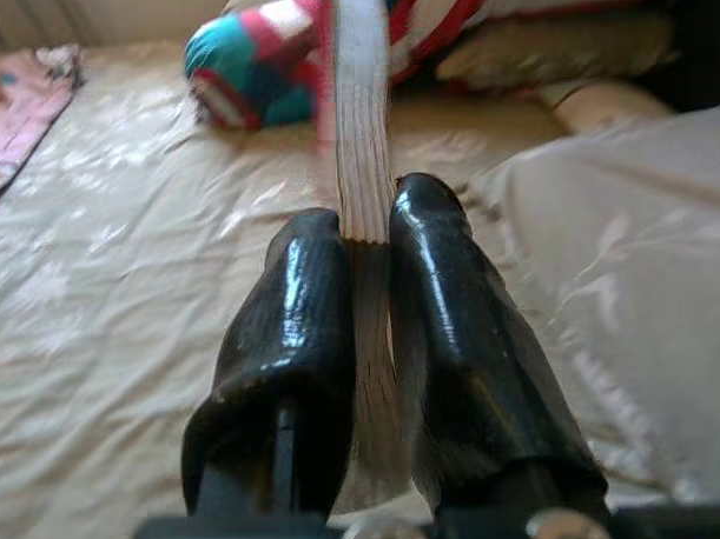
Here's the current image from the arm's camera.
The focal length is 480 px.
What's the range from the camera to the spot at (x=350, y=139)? The camera is 91 millimetres from the spot at (x=350, y=139).
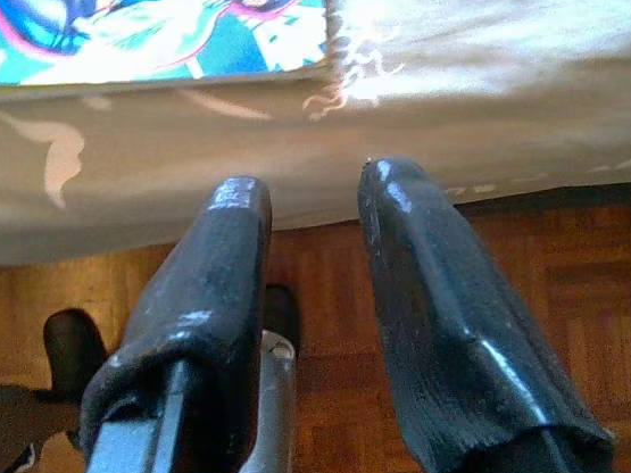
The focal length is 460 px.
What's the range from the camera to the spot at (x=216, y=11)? The camera is 222 millimetres from the spot at (x=216, y=11).
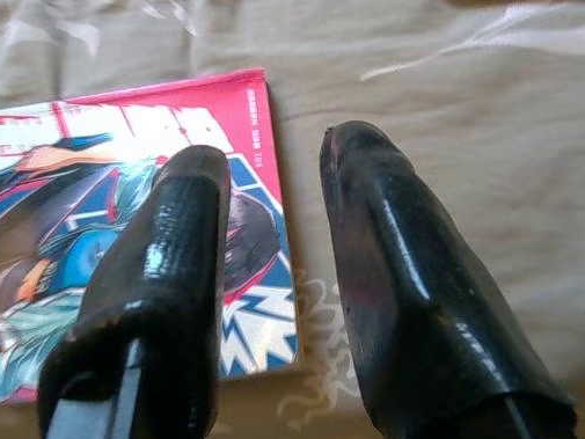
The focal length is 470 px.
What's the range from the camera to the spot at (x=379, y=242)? The camera is 67 millimetres from the spot at (x=379, y=242).
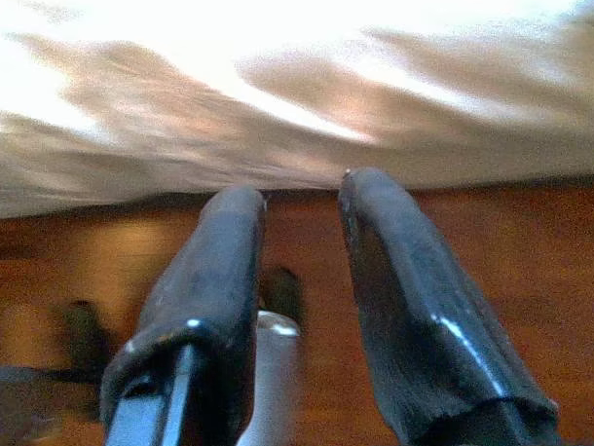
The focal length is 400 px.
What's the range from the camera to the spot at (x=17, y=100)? The camera is 269 millimetres from the spot at (x=17, y=100).
